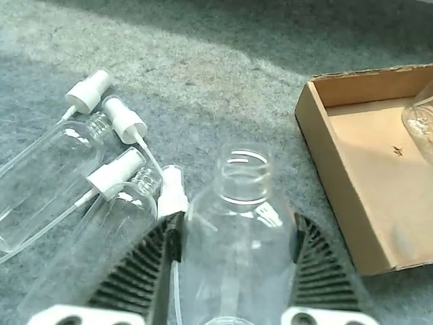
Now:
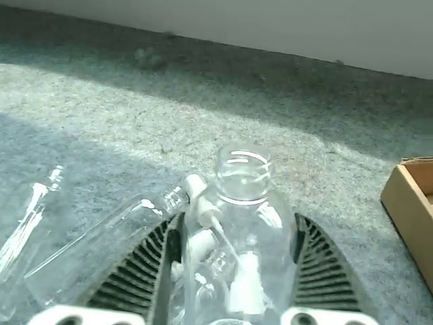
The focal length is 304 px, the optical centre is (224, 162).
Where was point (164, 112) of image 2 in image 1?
[84, 27]
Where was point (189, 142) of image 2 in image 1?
[113, 63]
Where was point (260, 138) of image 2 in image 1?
[187, 56]
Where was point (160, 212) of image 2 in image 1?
[86, 140]
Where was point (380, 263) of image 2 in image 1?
[287, 169]
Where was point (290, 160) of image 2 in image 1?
[216, 78]
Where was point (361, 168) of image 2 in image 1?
[282, 84]
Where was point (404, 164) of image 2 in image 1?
[313, 81]
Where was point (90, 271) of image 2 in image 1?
[26, 197]
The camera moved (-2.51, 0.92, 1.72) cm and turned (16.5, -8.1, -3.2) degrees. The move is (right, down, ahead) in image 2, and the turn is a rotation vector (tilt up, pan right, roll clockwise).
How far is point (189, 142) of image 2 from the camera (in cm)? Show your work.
Match in image 1: (113, 63)
Lens distortion: small
Corrected for the turn = (113, 63) rotated by (-16.5, 8.1, 3.2) degrees = (167, 152)
Parallax in x = 167 - 189 = -22 px
Pixels from centre = 167 - 224 = -57 px
Depth = (focal length * move right - pixels from centre * move ahead) / parallax = (304 * (-2.51) - (-57) * 1.72) / (-22) = (-763.04 - (-98.04)) / (-22) = -665 / (-22) = 30.2 cm
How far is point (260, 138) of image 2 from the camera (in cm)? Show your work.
Match in image 1: (187, 56)
Lens distortion: small
Corrected for the turn = (187, 56) rotated by (-16.5, 8.1, 3.2) degrees = (235, 147)
Parallax in x = 235 - 260 = -25 px
Pixels from centre = 235 - 224 = 11 px
Depth = (focal length * move right - pixels from centre * move ahead) / parallax = (304 * (-2.51) - 11 * 1.72) / (-25) = (-763.04 - 18.92) / (-25) = -781.96 / (-25) = 31.3 cm
